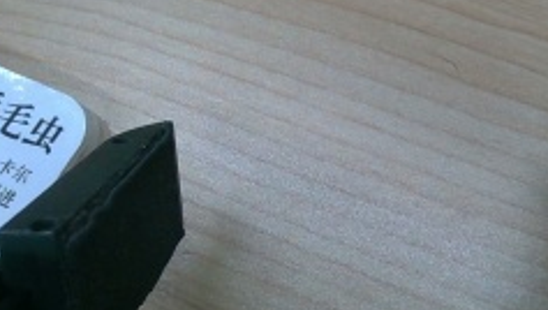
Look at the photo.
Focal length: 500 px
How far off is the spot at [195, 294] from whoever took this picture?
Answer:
11cm
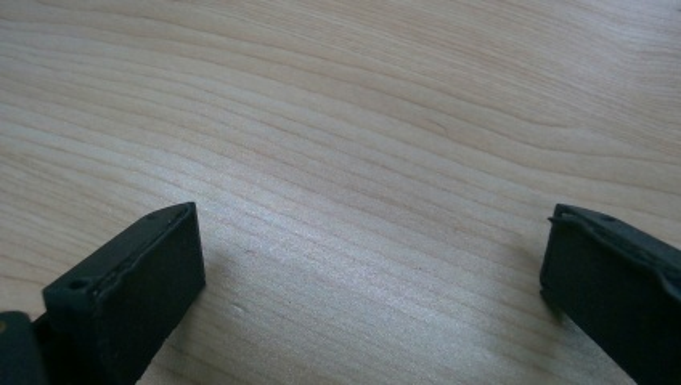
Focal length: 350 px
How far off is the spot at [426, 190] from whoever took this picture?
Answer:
11cm
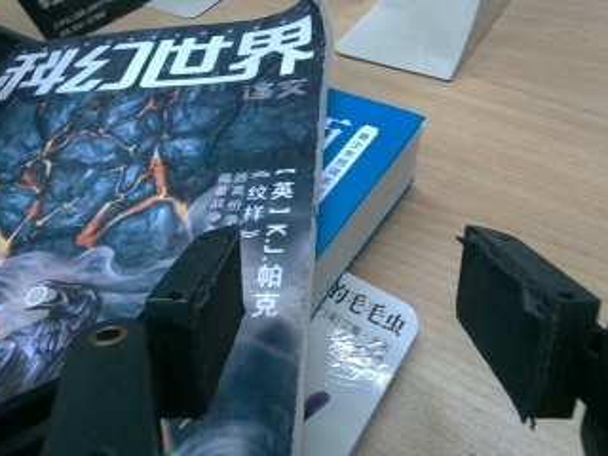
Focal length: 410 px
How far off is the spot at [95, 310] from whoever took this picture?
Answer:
11cm
